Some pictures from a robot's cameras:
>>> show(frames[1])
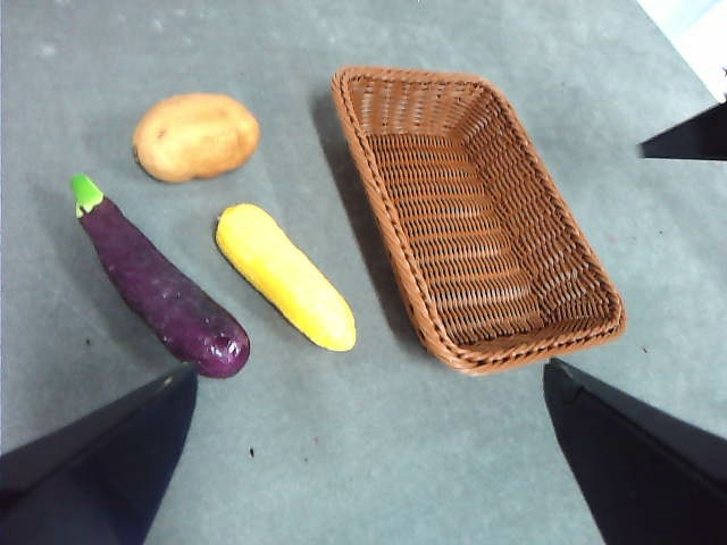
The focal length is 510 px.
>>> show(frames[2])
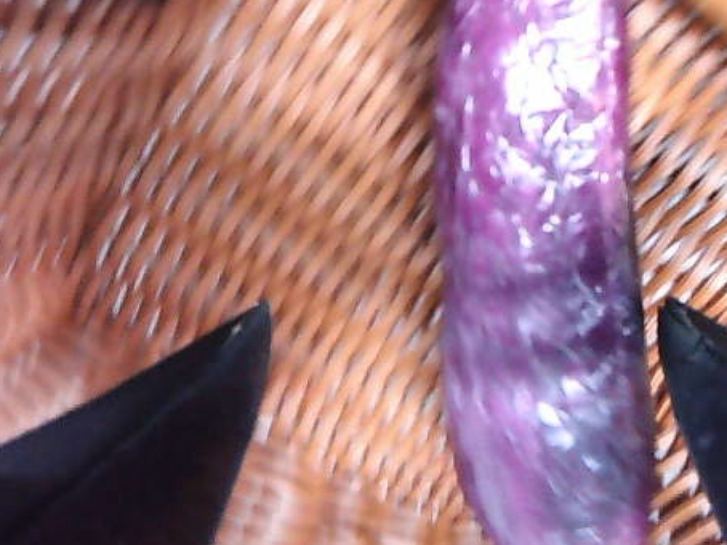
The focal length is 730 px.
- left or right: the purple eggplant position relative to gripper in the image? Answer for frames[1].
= left
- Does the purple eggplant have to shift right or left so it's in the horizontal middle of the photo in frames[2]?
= left
